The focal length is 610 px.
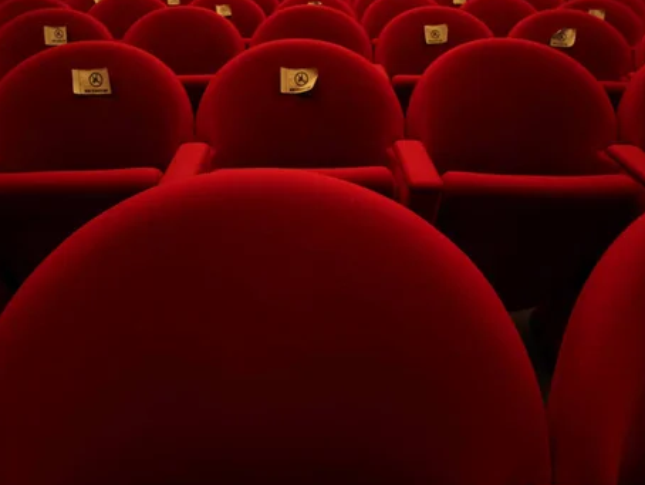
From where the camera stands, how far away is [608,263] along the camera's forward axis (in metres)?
0.53

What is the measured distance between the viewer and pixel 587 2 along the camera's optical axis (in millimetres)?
2957

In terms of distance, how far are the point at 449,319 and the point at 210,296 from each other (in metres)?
0.18

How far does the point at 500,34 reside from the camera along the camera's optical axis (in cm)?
283

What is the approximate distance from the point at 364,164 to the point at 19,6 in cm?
241

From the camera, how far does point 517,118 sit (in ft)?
4.43

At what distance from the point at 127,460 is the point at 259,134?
98cm

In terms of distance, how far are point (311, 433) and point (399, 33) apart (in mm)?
2019

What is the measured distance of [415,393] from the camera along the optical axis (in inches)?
18.1

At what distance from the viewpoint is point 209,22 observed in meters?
2.19

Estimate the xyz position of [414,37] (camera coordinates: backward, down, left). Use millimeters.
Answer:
(-2263, -744, -333)

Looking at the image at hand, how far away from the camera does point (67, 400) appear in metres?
0.44

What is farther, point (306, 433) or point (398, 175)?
point (398, 175)

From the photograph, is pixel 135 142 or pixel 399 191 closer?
pixel 399 191

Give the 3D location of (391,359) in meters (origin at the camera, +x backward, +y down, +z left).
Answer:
(-0.46, 0.09, -0.05)

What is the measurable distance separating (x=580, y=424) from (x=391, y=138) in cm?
97

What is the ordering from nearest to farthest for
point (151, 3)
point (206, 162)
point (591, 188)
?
point (591, 188) → point (206, 162) → point (151, 3)

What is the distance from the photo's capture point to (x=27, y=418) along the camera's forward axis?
434mm

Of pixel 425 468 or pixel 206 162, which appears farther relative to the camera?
pixel 206 162

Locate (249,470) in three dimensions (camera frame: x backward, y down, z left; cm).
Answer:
(-49, 19, 6)

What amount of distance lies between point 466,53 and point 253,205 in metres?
1.07

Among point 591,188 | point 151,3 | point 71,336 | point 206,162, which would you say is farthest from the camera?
point 151,3

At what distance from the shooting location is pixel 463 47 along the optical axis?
1.40m
